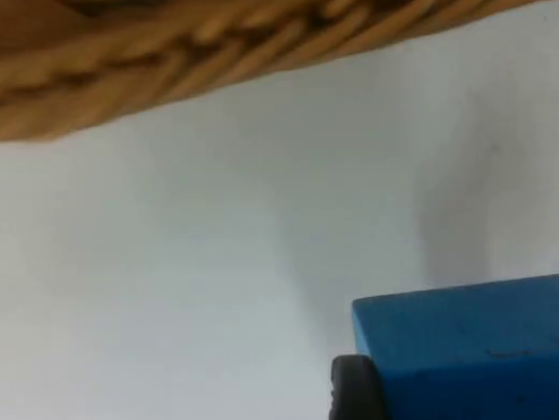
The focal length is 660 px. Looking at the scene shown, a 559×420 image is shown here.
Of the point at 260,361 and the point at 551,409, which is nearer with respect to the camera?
the point at 551,409

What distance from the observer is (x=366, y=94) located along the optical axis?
0.614 ft

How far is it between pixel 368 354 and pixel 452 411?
0.017 metres

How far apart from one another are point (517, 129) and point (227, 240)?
0.088 metres

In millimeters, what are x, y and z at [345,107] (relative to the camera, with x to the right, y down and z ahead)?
(19, -29, 188)

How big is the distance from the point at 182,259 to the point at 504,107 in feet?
0.334

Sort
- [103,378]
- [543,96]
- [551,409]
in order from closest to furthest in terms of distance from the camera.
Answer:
[551,409]
[543,96]
[103,378]

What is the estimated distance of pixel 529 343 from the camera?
110 millimetres

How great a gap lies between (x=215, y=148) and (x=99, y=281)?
0.055m

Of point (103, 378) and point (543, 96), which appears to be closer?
point (543, 96)

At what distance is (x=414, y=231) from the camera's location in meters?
0.193

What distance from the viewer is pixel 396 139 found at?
0.619ft

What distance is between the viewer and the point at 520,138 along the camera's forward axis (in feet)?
0.610

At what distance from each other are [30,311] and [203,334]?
0.055 metres

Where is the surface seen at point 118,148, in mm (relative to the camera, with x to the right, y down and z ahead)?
(-48, -18, 196)

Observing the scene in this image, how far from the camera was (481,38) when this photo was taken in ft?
0.597

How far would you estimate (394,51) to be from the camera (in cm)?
18.4

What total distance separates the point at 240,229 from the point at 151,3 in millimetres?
68

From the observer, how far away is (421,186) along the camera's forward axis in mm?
190

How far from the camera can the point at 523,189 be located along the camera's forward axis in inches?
7.42

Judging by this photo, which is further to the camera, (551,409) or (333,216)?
(333,216)

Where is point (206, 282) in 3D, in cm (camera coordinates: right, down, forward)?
(-2.2, 2.2, 20.1)

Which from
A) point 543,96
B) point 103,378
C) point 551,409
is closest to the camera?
point 551,409
